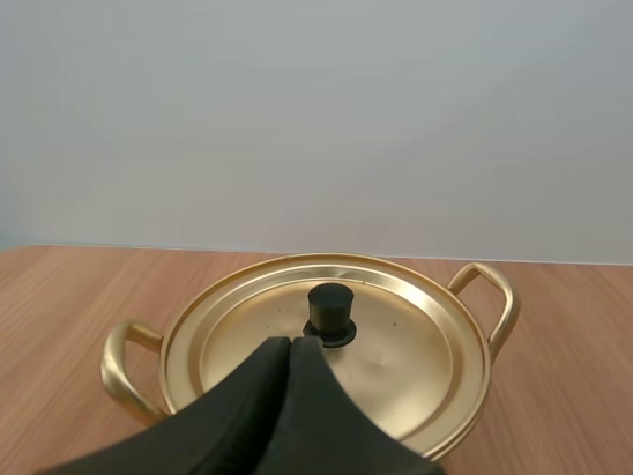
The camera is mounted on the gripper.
Tell me the distance from the viewpoint to the spot at pixel 354,207. (in cm)
42.6cm.

Find the distance between the spot at pixel 454,239 and the camera. (in cm)
43.5cm.

how far away is the spot at pixel 603,131 from the camera in this shot
(in cm)
37.2cm.

Give me the direct distance from the spot at pixel 354,207 to the spot at pixel 454,239. (in cm)
10.5cm.

Please give distance of the spot at pixel 603,131 from the spot at pixel 5,32. (in cm)
49.7cm.

Find the distance between the spot at pixel 5,32 and the camera. (in cm)
36.6cm.

Range to the spot at pixel 481,117, in cm?
37.4cm.

